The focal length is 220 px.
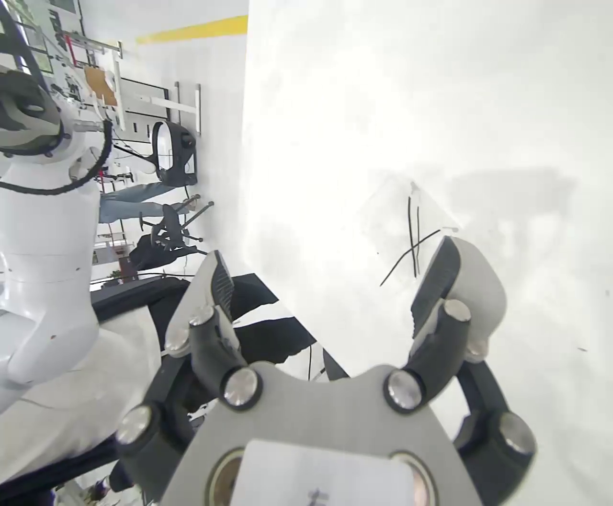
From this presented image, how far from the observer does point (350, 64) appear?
0.815 feet

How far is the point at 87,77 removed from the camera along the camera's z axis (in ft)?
6.006

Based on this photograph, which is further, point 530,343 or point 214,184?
point 214,184

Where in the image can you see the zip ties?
[412, 240]

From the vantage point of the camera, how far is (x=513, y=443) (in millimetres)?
56

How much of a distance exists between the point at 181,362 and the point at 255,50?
0.472m

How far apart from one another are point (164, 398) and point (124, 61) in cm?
637.8

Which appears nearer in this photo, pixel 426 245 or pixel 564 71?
pixel 564 71

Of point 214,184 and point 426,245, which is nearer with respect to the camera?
point 426,245

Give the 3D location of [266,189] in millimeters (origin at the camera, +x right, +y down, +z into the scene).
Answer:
(-111, -89, 403)

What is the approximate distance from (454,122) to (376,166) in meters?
0.081

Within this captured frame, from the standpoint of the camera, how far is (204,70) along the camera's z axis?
203.4cm

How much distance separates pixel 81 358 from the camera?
1.258 feet

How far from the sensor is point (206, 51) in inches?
76.52

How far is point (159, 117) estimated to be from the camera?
2.677 m

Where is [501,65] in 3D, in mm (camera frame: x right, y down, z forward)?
(134, -130, 162)

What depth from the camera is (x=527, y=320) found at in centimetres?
17.3

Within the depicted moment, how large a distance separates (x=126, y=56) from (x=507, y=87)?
250.05 inches
